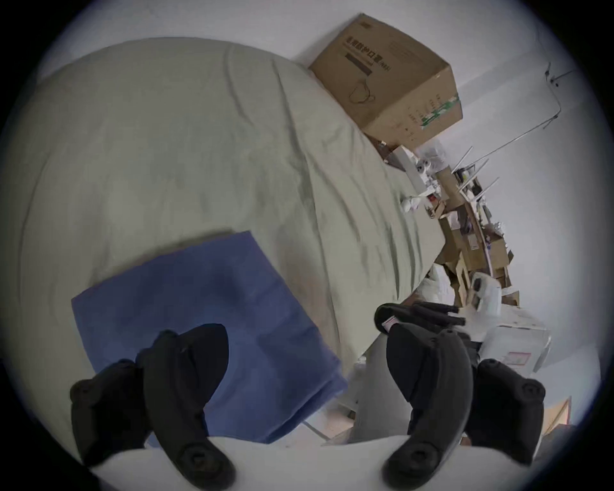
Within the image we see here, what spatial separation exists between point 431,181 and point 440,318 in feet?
3.901

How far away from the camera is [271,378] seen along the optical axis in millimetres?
165

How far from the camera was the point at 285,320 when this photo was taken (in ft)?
0.640

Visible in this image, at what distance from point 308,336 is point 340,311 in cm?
7.6

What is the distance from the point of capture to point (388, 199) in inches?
19.49

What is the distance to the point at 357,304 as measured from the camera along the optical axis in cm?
28.2

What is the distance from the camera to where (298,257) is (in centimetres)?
24.8

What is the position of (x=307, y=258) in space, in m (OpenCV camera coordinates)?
(0.000, 0.016, 0.255)

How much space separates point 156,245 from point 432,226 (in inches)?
37.94

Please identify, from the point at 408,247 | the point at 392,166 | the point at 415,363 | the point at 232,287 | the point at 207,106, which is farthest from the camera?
the point at 392,166

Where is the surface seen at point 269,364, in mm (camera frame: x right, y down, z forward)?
(-42, 130, 171)

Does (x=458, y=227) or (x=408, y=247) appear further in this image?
(x=458, y=227)

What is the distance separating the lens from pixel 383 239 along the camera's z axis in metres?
0.394

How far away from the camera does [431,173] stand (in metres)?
1.049

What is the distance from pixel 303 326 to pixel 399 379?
14.4 centimetres

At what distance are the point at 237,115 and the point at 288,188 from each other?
7.35 inches

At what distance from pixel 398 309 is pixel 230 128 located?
363 millimetres

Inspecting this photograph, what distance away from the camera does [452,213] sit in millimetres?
1155

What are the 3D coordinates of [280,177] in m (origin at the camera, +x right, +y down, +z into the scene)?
(-0.043, -0.112, 0.279)

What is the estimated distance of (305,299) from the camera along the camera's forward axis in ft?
0.761

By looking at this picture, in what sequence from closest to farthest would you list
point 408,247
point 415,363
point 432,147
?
point 415,363, point 408,247, point 432,147

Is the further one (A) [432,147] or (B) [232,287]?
(A) [432,147]
